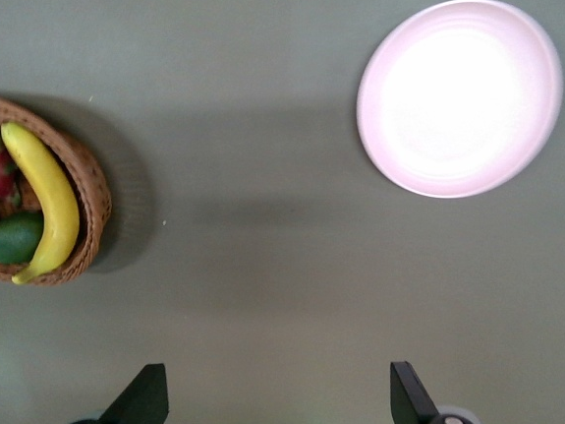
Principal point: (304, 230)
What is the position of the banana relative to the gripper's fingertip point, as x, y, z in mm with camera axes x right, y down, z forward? (-308, -98, 306)
